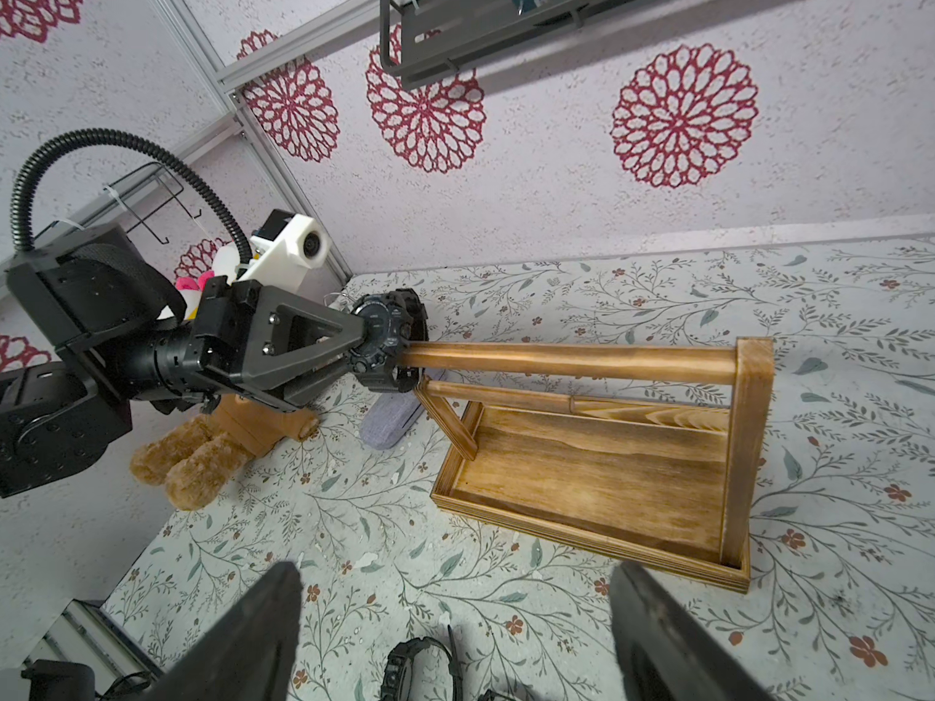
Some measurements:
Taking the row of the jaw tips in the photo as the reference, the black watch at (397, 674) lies below it.
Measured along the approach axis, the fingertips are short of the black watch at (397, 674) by 13.5cm.
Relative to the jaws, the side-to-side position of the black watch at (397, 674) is 5.2cm left.
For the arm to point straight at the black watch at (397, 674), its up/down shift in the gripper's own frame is 29.3cm down.
